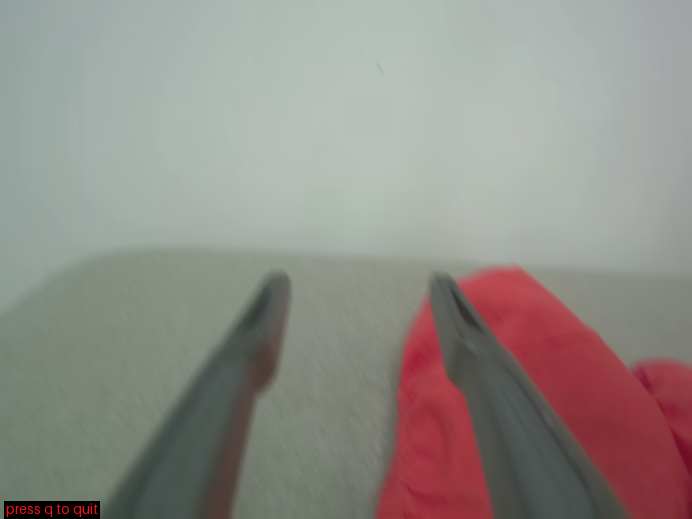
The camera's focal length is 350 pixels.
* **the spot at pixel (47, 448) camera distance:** 0.215 metres
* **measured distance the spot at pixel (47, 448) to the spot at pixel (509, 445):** 0.277 metres
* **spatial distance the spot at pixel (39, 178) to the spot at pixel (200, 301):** 0.493 metres
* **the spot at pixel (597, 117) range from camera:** 0.582 metres
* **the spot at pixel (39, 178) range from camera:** 0.595 metres
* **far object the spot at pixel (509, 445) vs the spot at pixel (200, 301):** the spot at pixel (200, 301)
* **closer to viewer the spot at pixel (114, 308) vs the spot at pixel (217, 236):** the spot at pixel (114, 308)
